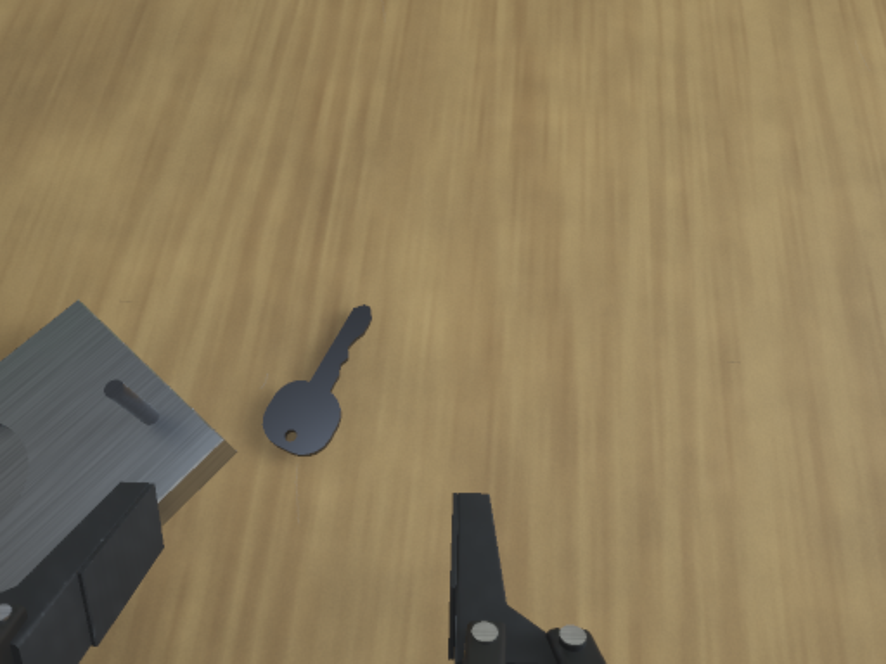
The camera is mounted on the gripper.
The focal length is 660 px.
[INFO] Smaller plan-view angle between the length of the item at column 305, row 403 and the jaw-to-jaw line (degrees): 66 degrees
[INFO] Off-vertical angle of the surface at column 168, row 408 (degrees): 89 degrees
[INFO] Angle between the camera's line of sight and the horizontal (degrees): 66 degrees
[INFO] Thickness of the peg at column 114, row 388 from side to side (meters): 0.005 m
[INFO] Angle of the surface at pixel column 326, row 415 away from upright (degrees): 90 degrees
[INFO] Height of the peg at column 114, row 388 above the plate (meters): 0.027 m
